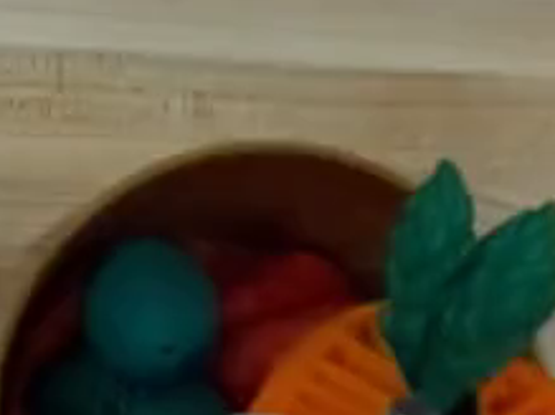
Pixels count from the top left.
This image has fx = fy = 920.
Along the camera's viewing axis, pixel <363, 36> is 14.4 in out.
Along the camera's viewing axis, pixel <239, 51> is 13.6 in out.
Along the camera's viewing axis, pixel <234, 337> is 9.9 in out.
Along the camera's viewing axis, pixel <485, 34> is 15.1 in out.
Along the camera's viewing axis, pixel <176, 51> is 13.3 in out.
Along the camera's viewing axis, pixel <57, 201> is 12.1 in out.
